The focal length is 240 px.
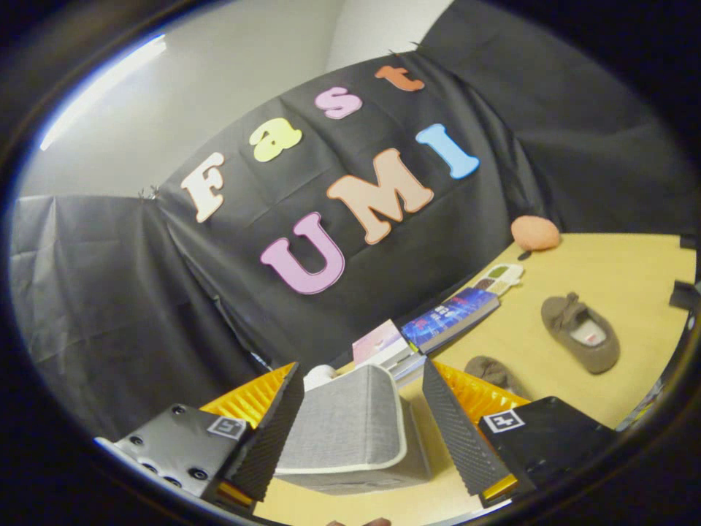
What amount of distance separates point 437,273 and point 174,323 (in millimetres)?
1101

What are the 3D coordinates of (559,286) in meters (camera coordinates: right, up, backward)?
(0.534, -0.061, -0.438)

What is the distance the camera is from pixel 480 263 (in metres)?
0.929

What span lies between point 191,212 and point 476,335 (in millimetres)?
1267

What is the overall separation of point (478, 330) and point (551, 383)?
0.300 m

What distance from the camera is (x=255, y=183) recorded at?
931mm

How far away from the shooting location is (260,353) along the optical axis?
101.8cm

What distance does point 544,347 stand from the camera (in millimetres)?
319

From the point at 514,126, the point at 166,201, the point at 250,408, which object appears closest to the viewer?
the point at 250,408

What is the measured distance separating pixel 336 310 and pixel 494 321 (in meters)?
0.640

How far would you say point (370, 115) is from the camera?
866 millimetres

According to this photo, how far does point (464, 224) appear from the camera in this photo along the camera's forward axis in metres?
0.920

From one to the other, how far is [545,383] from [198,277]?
4.124 ft

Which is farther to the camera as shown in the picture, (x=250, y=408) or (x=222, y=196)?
(x=222, y=196)

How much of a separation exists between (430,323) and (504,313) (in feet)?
0.688

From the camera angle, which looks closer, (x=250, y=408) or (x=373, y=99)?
(x=250, y=408)

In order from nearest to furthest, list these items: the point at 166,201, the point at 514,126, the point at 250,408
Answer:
1. the point at 250,408
2. the point at 514,126
3. the point at 166,201

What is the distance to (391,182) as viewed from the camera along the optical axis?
2.989ft

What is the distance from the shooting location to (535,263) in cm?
62.1

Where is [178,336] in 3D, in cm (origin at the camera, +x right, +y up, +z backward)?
(-66.5, -30.9, -70.2)

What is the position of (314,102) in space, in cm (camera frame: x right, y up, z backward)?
(-18.2, 85.4, -86.3)

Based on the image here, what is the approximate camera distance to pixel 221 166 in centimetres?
92.5

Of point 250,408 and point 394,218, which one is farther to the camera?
point 394,218
